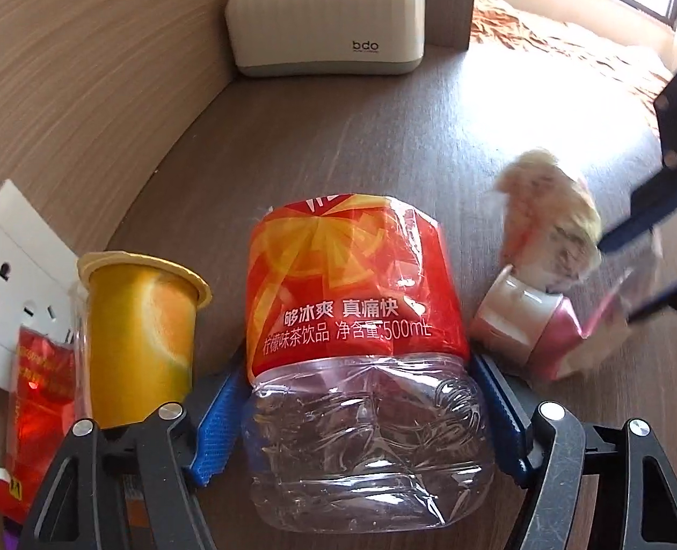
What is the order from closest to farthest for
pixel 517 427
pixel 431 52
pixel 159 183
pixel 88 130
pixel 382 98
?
pixel 517 427 → pixel 88 130 → pixel 159 183 → pixel 382 98 → pixel 431 52

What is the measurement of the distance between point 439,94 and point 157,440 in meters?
0.273

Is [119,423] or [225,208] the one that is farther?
[225,208]

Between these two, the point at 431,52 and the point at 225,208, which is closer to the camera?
the point at 225,208

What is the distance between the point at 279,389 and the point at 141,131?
0.196 meters

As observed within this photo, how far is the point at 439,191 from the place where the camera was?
0.554ft

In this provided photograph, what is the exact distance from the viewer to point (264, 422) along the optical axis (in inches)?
3.28

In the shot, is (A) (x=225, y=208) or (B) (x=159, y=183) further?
(B) (x=159, y=183)

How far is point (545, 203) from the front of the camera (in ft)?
0.320

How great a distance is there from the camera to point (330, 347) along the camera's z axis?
3.26 inches

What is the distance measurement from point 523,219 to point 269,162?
14.8 centimetres

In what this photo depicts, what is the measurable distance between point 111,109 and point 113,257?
0.124 m

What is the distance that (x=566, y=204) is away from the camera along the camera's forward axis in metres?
0.089

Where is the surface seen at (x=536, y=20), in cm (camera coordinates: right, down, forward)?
(110.4, -144.8, 119.5)

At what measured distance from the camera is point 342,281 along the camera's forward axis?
0.302 ft

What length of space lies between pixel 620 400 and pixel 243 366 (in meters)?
0.156

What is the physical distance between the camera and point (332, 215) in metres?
0.104

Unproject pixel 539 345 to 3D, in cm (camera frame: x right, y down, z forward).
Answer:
(6.9, 2.5, 9.7)

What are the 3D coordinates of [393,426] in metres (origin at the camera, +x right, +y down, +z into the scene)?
(0.014, 0.039, 0.078)

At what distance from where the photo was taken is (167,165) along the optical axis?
0.674 feet

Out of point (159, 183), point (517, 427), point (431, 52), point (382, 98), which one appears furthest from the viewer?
point (431, 52)

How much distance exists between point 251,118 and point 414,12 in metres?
0.154

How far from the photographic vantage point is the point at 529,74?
25.0cm
